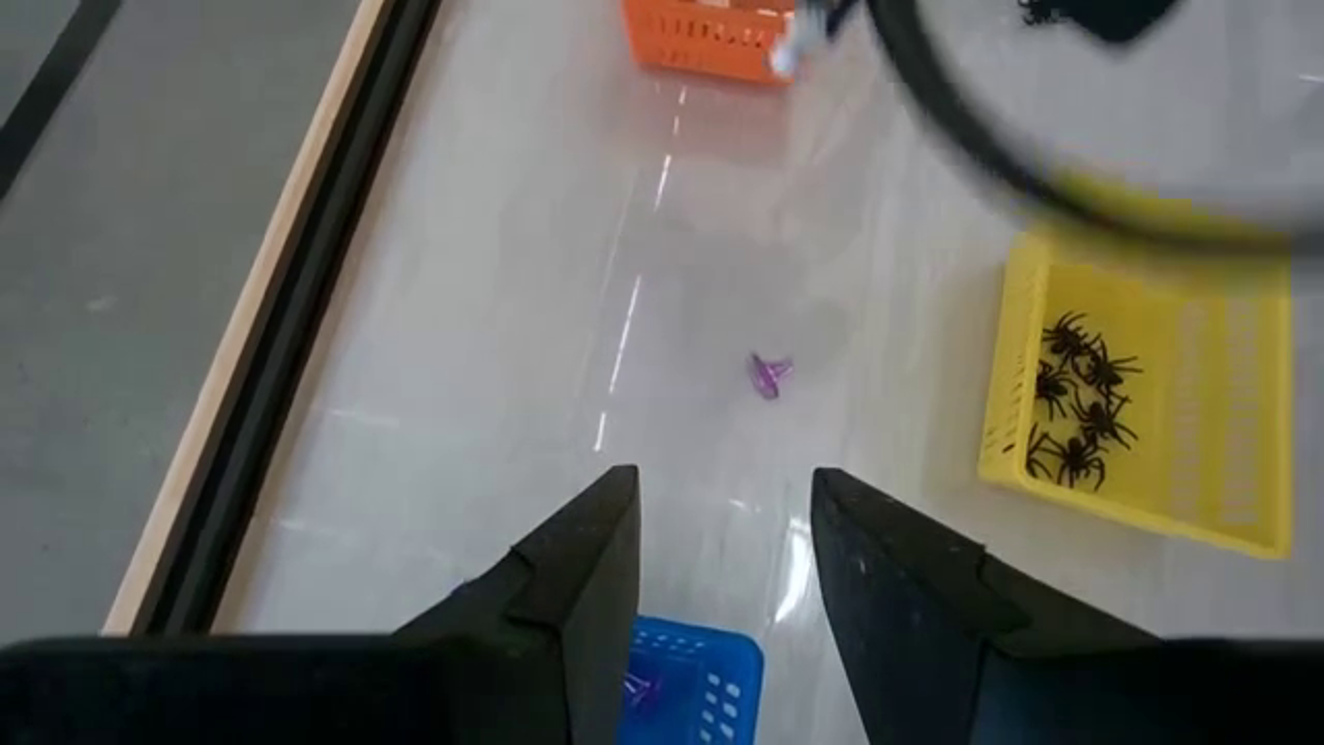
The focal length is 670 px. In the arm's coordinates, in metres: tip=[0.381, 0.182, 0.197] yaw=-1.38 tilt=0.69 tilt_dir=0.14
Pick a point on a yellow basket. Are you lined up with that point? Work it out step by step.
Yellow basket: pixel (1196, 317)
Going straight down, the gripper lands at: (676, 573)
Gap right in the image ≈ 0.257 m
Gap up in the image ≈ 0.120 m
Image right, in the arm's axes = (cos(yaw), sin(yaw)) = (cos(-1.38), sin(-1.38)) = (0.190, -0.982)
Image up, in the arm's axes = (-sin(yaw), cos(yaw)) = (0.982, 0.190)
Move = gap right × image right + gap up × image up = 0.257 × (0.190, -0.982) + 0.120 × (0.982, 0.190) = (0.167, -0.230) m
Target = tip + move = (0.381, 0.182) + (0.167, -0.230) = (0.548, -0.048) m
Length of the move = √(0.167² + (-0.230)²) = 0.284 m
Lined up (within 0.02 m)? 0.284 ≥ 0.02, so no
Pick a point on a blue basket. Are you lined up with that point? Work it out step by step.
Blue basket: pixel (696, 665)
Going straight down, the gripper lands at: (676, 573)
Gap right in the image ≈ 0.007 m
Gap up in the image ≈ -0.037 m
Image right, in the arm's axes = (cos(yaw), sin(yaw)) = (cos(-1.38), sin(-1.38)) = (0.190, -0.982)
Image up, in the arm's axes = (-sin(yaw), cos(yaw)) = (0.982, 0.190)
Move = gap right × image right + gap up × image up = 0.007 × (0.190, -0.982) + (-0.037) × (0.982, 0.190) = (-0.035, -0.014) m
Target = tip + move = (0.381, 0.182) + (-0.035, -0.014) = (0.346, 0.168) m
Length of the move = √((-0.035)² + (-0.014)²) = 0.038 m
Lined up (within 0.02 m)? 0.038 ≥ 0.02, so no
